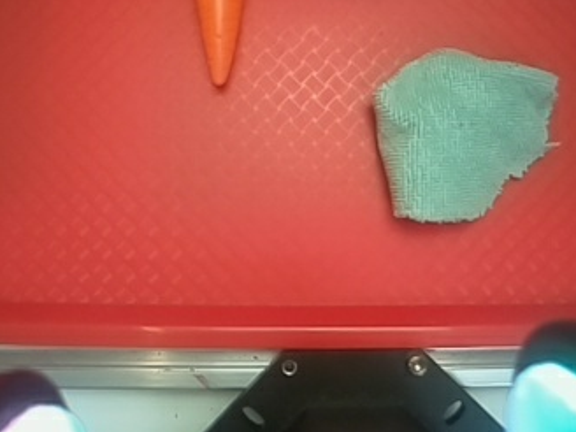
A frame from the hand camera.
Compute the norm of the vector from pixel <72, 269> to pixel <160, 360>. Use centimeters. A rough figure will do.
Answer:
7 cm
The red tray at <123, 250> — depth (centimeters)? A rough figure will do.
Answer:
30 cm
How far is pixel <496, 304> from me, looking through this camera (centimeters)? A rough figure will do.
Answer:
30 cm
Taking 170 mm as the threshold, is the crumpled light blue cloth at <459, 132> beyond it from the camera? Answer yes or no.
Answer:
yes
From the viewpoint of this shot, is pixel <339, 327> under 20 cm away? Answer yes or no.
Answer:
no
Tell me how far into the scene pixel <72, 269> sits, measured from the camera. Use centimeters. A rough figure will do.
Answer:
30 cm
